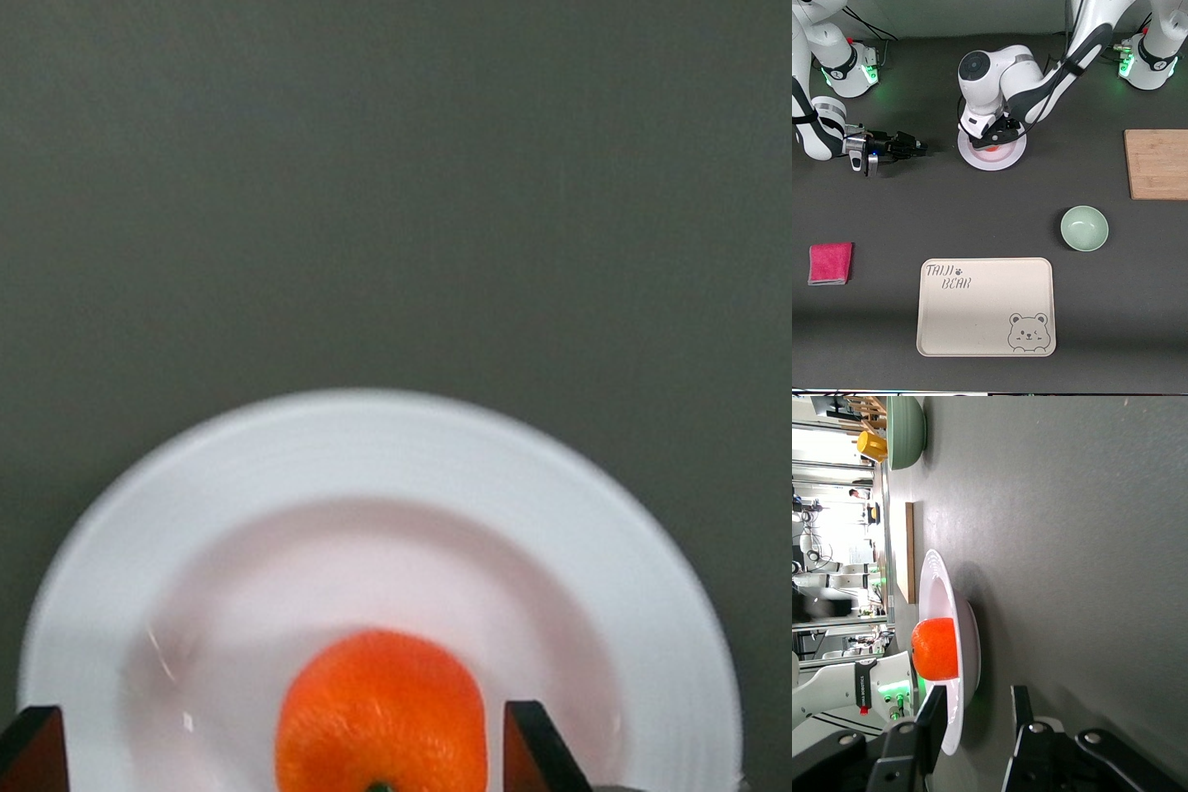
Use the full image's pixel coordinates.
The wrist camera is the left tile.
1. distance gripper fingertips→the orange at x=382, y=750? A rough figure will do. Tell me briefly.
The gap from the gripper tips to the orange at x=382, y=750 is around 5 cm.
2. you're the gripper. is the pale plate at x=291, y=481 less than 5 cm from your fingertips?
No.
